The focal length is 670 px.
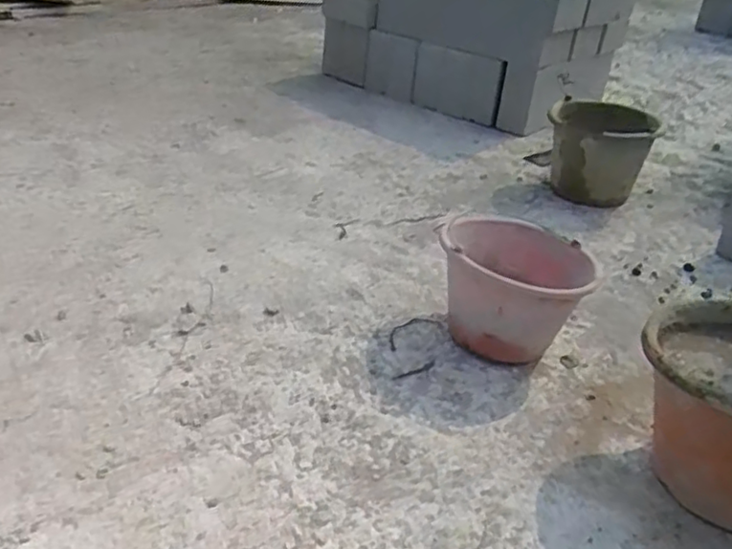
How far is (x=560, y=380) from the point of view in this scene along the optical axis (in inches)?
40.14

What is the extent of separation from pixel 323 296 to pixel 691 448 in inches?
24.03

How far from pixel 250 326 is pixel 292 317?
0.073 metres

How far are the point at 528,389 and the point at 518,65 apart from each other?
4.094ft

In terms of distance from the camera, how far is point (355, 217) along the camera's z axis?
143.7 centimetres

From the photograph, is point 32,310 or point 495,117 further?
point 495,117

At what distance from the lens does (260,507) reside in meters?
0.759

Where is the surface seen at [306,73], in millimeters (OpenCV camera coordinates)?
(-217, -737, 2464)

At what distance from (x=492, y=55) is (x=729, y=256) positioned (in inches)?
36.85

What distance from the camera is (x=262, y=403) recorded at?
91.6 centimetres

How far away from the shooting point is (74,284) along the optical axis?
111.6 centimetres

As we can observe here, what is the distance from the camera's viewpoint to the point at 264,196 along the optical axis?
150.3 centimetres

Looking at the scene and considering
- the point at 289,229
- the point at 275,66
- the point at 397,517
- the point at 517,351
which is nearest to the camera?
the point at 397,517

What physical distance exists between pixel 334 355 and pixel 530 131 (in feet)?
4.059

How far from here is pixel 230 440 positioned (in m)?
0.844

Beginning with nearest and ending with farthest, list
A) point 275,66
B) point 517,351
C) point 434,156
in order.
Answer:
1. point 517,351
2. point 434,156
3. point 275,66

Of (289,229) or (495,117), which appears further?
(495,117)

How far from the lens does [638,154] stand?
1.556 m

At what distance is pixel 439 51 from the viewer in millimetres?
2080

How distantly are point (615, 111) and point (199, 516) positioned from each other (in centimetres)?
137.5

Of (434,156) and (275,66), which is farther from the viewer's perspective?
(275,66)

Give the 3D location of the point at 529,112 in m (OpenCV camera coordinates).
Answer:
(0.476, -0.472, 1.960)

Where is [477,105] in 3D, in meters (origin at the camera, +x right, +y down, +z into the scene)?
(0.338, -0.511, 2.035)
